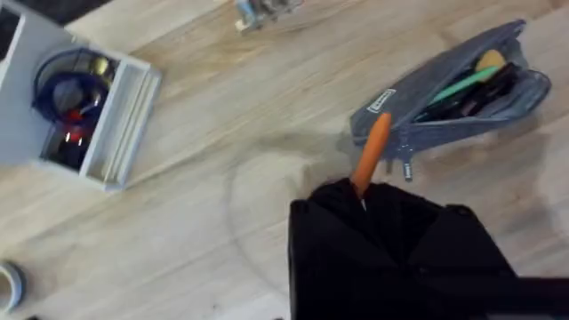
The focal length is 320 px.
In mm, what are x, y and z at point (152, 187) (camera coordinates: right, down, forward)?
(-194, 36, 486)

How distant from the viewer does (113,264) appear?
19.20 inches

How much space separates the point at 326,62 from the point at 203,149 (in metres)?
0.221

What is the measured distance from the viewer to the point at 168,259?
1.575ft

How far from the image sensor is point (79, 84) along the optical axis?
46.2 centimetres

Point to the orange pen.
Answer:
[372, 156]

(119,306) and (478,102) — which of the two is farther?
(119,306)

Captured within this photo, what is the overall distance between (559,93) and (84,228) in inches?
27.81

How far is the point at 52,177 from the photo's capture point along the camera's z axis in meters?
0.501

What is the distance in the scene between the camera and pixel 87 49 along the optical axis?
17.73 inches

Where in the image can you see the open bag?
(444, 98)

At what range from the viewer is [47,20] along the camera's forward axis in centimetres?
40.2

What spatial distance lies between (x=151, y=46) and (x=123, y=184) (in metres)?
0.213

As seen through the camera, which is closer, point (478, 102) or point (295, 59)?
point (478, 102)

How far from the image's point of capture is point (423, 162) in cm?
45.2

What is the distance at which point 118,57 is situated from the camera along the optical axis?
1.480 feet

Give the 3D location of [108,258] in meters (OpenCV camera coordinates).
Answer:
(-0.261, 0.143, 0.489)

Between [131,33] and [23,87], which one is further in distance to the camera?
[131,33]

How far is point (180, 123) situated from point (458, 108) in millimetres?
383
